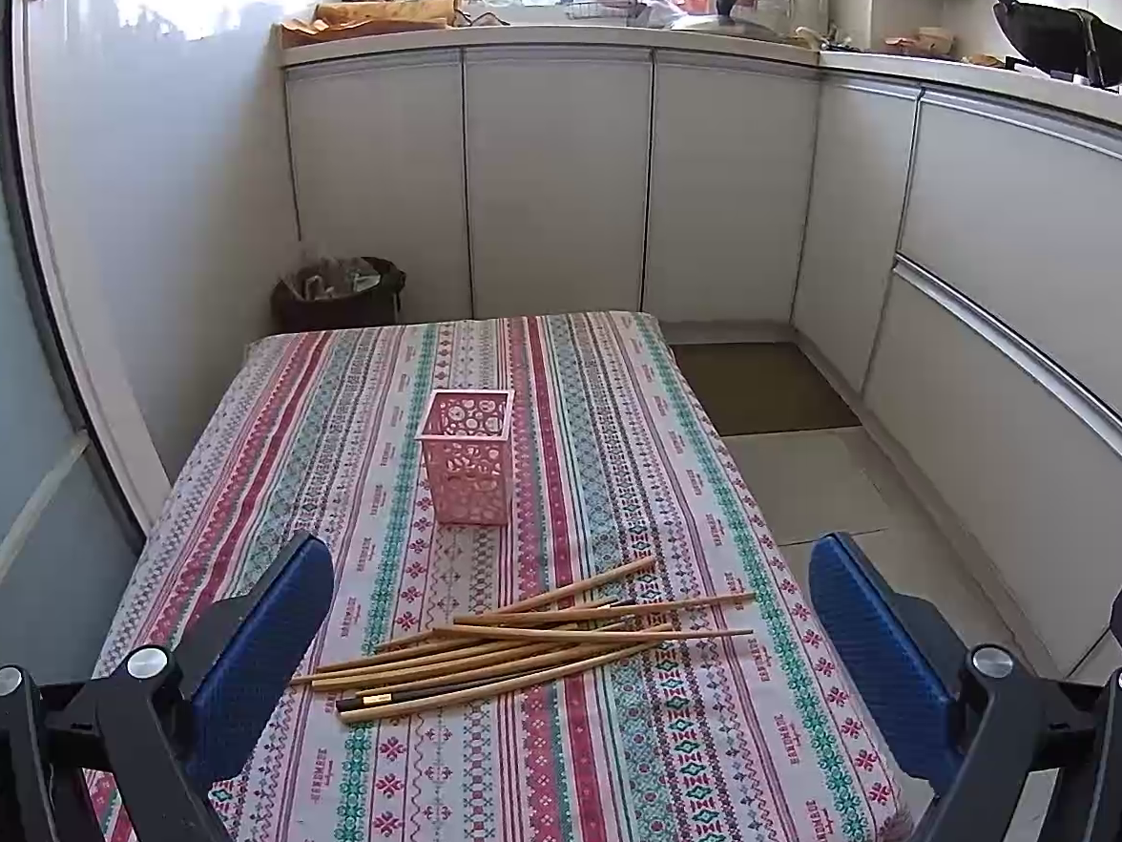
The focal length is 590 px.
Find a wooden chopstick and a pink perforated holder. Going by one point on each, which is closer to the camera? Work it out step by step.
Wooden chopstick: at (587, 663), depth ≈ 39.2 cm
Pink perforated holder: at (481, 448), depth ≈ 48.1 cm
Compare the depths: 39.2 < 48.1
Answer: wooden chopstick
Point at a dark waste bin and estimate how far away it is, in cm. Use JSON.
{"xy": [375, 306], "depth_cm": 110.3}
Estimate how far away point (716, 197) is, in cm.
128.7
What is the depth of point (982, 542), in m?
0.754
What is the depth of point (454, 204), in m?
1.242
